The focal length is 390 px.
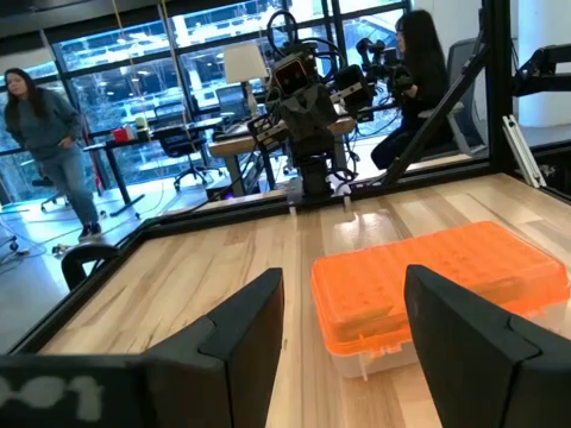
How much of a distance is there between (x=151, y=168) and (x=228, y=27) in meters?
1.839

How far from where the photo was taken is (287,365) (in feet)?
1.170

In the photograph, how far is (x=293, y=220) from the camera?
723mm

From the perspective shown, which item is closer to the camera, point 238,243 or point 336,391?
point 336,391

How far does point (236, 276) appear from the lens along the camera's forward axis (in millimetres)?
558

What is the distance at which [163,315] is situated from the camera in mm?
497

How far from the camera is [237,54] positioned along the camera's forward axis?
92.51 inches

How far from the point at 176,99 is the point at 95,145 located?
102.7cm

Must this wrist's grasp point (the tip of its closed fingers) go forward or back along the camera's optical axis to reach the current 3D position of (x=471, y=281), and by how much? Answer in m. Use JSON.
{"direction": "forward", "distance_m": 0.198}

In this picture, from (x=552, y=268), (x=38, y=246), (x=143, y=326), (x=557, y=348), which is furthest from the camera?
(x=38, y=246)

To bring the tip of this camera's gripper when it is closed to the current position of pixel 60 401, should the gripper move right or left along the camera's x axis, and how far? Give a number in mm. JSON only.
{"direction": "left", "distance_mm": 39}

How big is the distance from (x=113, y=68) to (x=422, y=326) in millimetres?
5138

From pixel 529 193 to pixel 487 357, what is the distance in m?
0.656

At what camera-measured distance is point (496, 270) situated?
0.312 meters

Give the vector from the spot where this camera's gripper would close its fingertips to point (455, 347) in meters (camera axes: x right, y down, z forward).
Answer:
(0.016, 0.007, -0.033)

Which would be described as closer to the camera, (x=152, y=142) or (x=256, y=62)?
(x=256, y=62)

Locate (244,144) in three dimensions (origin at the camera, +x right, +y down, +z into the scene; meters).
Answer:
(-0.213, -0.367, 2.063)

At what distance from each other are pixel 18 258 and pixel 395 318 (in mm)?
4431

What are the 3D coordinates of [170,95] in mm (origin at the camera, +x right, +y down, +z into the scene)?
(-1310, -1359, 4535)

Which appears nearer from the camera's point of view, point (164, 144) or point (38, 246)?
point (38, 246)

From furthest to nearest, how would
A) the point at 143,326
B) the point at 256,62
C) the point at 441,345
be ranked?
the point at 256,62 → the point at 143,326 → the point at 441,345

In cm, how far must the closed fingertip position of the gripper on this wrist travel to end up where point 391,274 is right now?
24.8

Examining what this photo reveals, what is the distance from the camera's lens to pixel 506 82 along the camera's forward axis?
0.673 meters

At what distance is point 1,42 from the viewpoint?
4.623 metres

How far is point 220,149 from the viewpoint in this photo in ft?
6.813

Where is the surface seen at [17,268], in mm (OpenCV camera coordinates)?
(-2392, 485, 3592)

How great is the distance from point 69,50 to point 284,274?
5.094 meters
